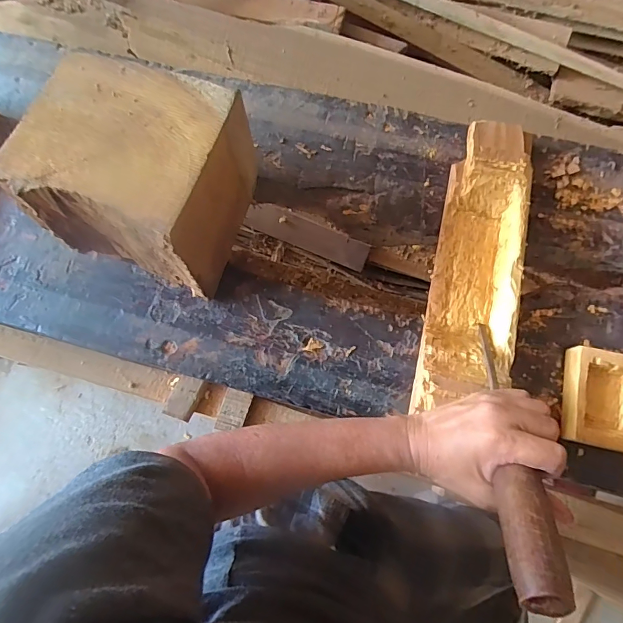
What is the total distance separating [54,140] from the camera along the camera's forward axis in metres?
0.379

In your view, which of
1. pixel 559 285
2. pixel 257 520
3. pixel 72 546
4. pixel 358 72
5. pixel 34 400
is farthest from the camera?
pixel 34 400

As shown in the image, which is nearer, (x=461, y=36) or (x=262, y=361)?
(x=262, y=361)

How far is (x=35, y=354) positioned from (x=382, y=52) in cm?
82.3

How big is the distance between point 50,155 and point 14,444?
3.707 feet

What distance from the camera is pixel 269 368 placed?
1.528ft

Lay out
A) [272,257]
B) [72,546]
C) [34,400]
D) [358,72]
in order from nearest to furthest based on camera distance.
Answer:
[72,546] → [358,72] → [272,257] → [34,400]

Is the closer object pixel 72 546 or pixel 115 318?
pixel 72 546

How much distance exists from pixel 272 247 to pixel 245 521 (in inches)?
26.08

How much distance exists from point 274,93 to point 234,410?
41.8 cm

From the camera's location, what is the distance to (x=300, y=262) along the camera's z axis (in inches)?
39.36

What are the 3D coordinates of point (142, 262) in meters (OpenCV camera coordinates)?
(-0.190, -0.055, 0.469)

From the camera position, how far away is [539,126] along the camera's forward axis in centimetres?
85.2

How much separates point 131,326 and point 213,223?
0.166 m

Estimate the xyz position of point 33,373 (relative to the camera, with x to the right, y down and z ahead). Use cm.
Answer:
(-78.2, 17.3, 118.0)

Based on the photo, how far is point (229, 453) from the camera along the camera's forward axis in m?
0.344

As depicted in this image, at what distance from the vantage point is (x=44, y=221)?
15.77 inches

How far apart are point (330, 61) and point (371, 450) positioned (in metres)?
0.807

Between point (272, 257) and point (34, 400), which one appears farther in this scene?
point (34, 400)

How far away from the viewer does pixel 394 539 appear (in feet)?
1.600

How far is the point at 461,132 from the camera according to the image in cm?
52.9

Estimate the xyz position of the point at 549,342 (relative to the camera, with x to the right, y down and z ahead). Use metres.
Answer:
(0.258, 0.034, 0.461)

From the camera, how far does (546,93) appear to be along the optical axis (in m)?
1.087
